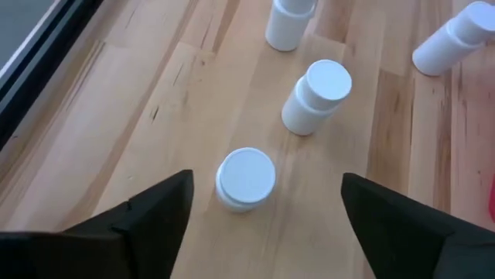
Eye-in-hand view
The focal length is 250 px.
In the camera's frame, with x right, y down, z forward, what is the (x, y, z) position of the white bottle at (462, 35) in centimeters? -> (20.5, -10.2, 23.8)
